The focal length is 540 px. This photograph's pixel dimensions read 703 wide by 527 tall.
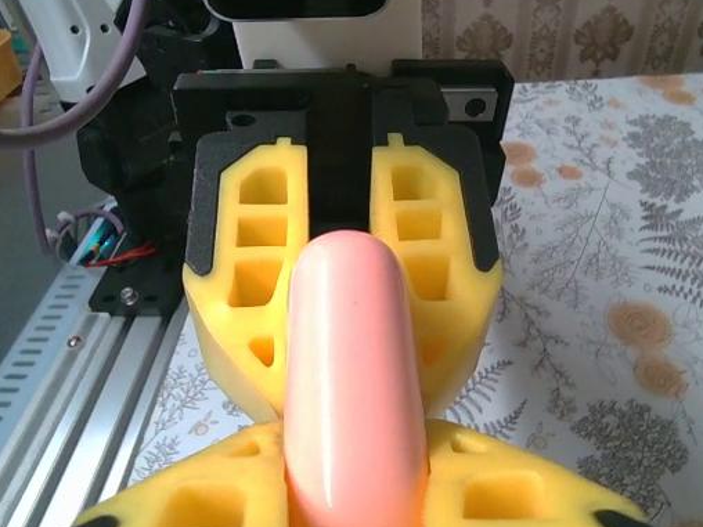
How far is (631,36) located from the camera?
2.110 feet

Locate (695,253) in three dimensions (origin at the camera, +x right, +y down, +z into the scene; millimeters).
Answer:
(257, -7, 402)

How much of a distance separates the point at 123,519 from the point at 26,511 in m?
0.319

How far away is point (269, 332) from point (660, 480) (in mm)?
279

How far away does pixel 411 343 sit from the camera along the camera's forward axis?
3.37 inches

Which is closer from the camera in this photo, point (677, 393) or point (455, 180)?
point (455, 180)

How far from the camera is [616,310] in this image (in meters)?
0.373

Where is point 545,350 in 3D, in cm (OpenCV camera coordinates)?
(12.7, 5.7, 35.6)

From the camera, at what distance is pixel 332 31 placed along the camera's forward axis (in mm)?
145

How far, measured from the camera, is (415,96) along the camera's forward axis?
5.44 inches

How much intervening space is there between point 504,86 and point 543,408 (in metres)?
0.233

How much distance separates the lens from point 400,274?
0.300 ft

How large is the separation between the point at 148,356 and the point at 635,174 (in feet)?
1.423

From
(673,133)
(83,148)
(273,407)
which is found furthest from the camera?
(673,133)

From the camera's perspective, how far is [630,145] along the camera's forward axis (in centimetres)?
50.9

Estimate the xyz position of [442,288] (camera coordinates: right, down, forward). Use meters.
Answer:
(0.020, 0.005, 0.118)

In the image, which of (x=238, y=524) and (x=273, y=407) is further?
(x=273, y=407)

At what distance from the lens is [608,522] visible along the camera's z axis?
0.202 ft

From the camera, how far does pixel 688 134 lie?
51.2cm

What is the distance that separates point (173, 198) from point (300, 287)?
1.201 ft

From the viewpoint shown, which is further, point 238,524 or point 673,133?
point 673,133

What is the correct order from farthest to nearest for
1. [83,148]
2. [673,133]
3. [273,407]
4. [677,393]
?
1. [673,133]
2. [83,148]
3. [677,393]
4. [273,407]

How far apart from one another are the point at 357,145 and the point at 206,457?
0.318 feet
